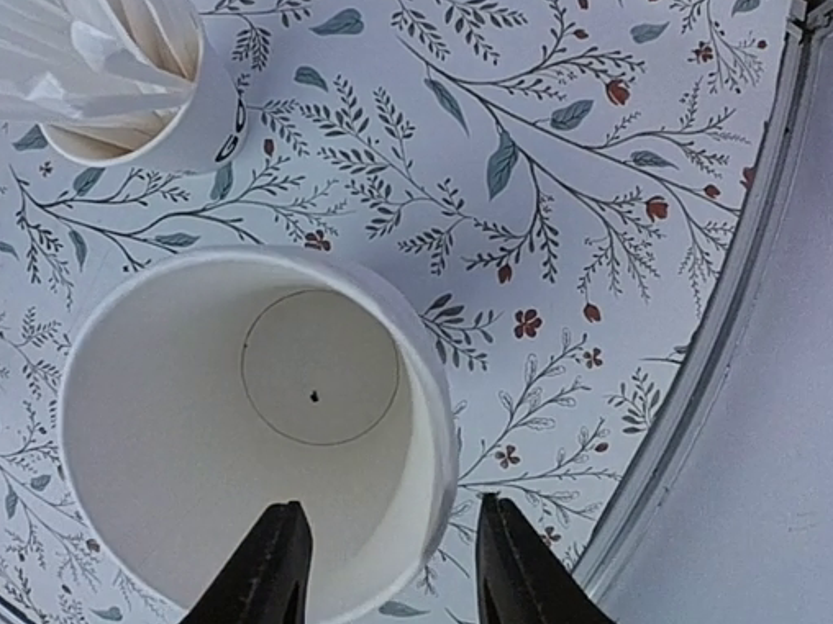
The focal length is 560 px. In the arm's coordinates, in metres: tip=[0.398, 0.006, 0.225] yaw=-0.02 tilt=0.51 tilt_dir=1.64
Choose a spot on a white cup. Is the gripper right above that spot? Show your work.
White cup: at (217, 100)
Where the gripper would land: (406, 357)
Error right in the image ~ -0.085 m
Error up in the image ~ 0.131 m
Image right, in the arm's axes = (cos(yaw), sin(yaw)) = (cos(-0.02), sin(-0.02)) = (1.000, -0.020)
Image up, in the arm's axes = (-sin(yaw), cos(yaw)) = (0.020, 1.000)
Move = error right * image right + error up * image up = -0.085 * (1.000, -0.020) + 0.131 * (0.020, 1.000) = (-0.082, 0.133) m
Goal = tip + move = (0.398, 0.006) + (-0.082, 0.133) = (0.316, 0.139) m
Distance to move = sqrt((-0.082)**2 + 0.133**2) = 0.156 m
Lined up (within 0.02 m)? 0.156 >= 0.02, so no
